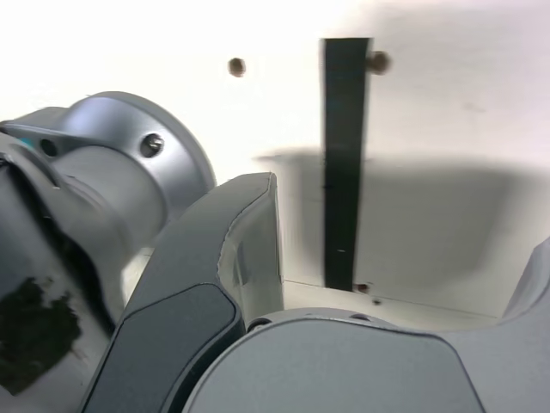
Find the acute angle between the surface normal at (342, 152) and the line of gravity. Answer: 0°.
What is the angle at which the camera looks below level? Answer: 51°.
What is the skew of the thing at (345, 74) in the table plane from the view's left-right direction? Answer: 85°.
